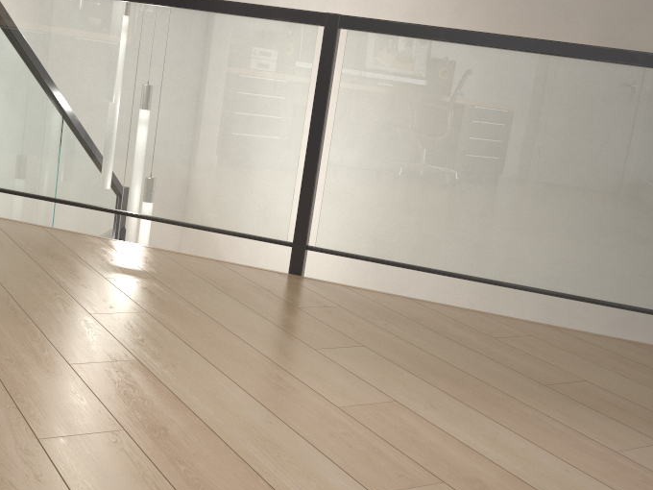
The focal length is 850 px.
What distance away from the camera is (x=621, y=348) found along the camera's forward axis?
3.00 m

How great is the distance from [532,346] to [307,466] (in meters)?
1.33

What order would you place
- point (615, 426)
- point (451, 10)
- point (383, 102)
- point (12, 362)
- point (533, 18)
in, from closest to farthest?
point (12, 362) → point (615, 426) → point (383, 102) → point (533, 18) → point (451, 10)

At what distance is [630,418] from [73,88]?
7.80 feet

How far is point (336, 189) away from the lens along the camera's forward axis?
325cm

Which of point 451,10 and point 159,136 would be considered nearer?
point 159,136

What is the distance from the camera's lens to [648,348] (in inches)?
120

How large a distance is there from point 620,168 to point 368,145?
893mm

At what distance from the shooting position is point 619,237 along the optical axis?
10.2ft

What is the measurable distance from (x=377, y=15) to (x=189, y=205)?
6.70 feet

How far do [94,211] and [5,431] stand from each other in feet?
11.4

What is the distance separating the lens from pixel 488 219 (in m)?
3.17

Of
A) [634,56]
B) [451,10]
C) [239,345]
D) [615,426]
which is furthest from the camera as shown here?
[451,10]

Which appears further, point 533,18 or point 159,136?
point 533,18

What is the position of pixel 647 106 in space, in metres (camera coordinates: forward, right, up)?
(3.01, 1.11, 0.48)

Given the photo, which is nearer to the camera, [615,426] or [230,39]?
[615,426]

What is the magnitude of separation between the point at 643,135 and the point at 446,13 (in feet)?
5.43

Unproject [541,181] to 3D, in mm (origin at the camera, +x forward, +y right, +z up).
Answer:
(3115, 770, 231)

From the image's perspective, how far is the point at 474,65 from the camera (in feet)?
10.1

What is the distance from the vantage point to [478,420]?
2.12m

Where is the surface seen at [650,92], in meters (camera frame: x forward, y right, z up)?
(3.00, 1.12, 0.53)

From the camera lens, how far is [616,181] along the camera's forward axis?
3.07 m

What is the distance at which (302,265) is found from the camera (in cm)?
331
